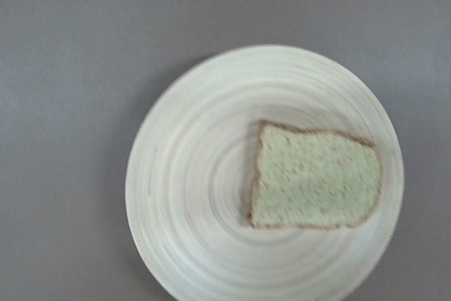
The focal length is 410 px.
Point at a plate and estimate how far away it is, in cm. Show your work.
Pixel: (239, 275)
Endpoints: (134, 142), (392, 228)
Span in pixels = √((392 - 134)² + (228 - 142)²) = 272 px
Physical span ≈ 30.2 cm
Depth = focal length × physical span / span in pixels = 410 × 30.2 / 272 = 45.5 cm
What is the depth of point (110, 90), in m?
0.40
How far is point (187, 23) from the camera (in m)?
0.41
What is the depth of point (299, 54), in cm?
40.7
